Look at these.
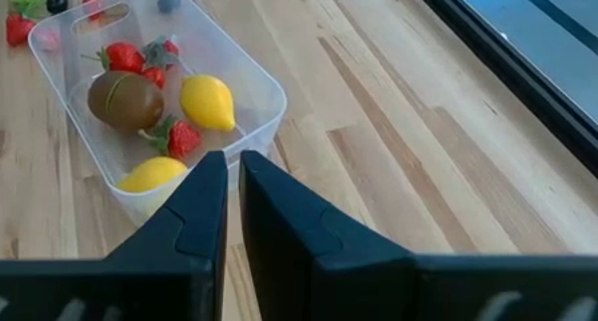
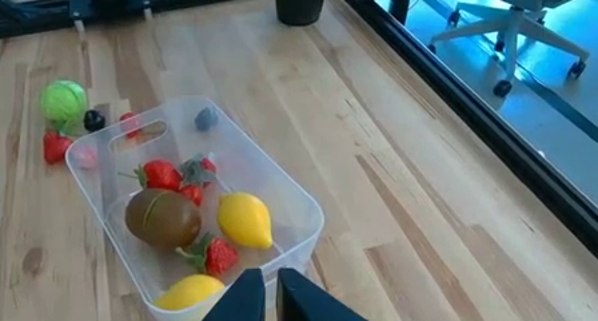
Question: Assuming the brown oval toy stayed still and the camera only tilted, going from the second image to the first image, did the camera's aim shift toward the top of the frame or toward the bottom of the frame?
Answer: Toward the bottom of the frame

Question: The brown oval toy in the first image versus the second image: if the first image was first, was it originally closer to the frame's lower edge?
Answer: No

